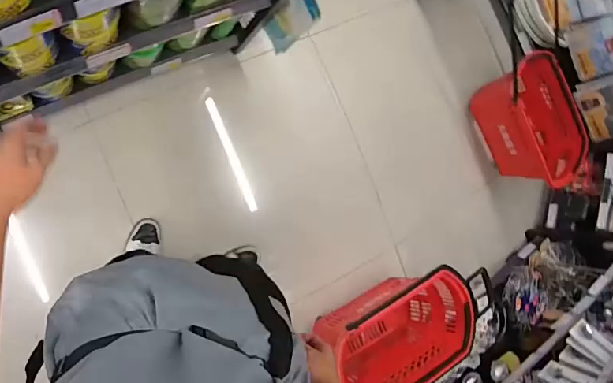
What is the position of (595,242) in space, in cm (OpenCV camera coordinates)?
(114.3, 22.9, 163.2)

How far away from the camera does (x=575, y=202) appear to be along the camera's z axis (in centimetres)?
183.6

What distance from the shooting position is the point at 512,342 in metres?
1.621

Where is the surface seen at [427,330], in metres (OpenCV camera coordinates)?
(0.434, 0.474, 1.589)

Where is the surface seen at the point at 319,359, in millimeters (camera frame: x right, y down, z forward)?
(29, 241, 677)

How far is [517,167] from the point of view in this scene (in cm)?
167.3

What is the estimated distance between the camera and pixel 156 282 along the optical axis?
53.4 centimetres

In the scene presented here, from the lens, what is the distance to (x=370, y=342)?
167.4cm

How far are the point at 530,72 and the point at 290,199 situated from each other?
108.7 cm

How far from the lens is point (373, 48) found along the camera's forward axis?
160.7cm

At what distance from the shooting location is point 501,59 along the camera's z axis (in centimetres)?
183.4

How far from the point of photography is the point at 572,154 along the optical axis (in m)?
1.562

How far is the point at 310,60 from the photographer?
1.603m
